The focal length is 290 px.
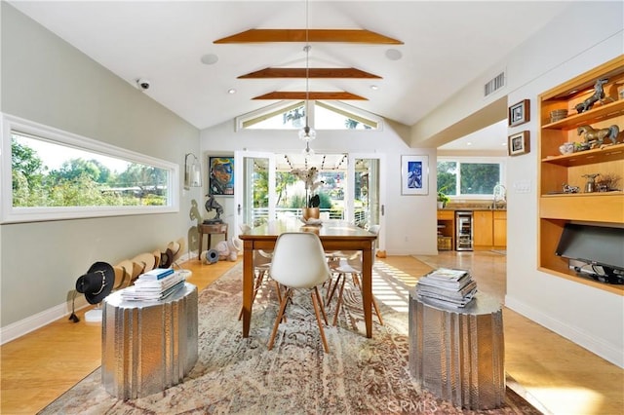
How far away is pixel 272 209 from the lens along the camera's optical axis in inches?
225

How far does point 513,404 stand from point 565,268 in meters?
1.58

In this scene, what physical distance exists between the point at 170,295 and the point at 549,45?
3401 millimetres

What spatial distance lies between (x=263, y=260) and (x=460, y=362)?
1.89 m

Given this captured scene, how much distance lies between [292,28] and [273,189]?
298cm

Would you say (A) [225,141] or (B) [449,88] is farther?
(A) [225,141]

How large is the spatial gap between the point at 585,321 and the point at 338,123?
4.77m

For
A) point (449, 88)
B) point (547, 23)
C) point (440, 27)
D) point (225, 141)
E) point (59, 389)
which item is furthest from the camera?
point (225, 141)

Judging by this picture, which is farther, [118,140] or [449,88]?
[449,88]

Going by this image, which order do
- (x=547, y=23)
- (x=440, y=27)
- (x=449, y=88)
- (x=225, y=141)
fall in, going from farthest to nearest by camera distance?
(x=225, y=141), (x=449, y=88), (x=440, y=27), (x=547, y=23)

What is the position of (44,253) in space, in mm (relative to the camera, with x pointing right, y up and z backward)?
(-2219, -384, -2377)

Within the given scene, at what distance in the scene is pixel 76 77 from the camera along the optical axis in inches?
105

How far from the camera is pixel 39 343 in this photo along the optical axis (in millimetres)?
2051

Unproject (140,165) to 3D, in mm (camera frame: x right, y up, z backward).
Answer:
(-2315, 574, -3879)

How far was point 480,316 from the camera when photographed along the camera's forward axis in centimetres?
136

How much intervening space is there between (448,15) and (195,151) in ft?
15.0

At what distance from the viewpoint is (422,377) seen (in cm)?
153

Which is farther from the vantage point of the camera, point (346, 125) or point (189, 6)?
point (346, 125)

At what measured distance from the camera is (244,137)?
5727 millimetres

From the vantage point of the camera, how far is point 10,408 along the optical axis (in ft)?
4.50

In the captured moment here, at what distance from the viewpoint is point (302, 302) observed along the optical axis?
2912 mm

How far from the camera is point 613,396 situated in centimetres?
147

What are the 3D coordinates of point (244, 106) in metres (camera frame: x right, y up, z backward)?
(-1.25, 1.86, -5.27)
